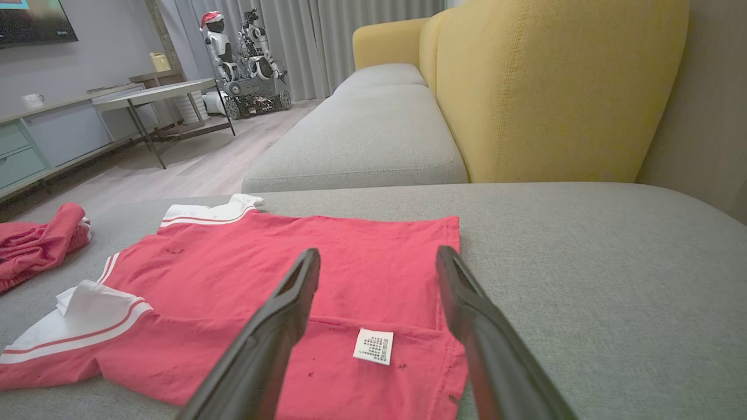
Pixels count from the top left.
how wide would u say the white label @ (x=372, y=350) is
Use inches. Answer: 1.0 inches.
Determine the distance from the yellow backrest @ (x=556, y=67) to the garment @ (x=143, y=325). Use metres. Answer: 0.650 metres.
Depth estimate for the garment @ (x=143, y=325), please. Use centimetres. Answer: 25.1 centimetres.
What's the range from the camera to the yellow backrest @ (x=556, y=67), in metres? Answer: 0.459 metres.
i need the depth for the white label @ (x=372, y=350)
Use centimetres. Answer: 20.8 centimetres.
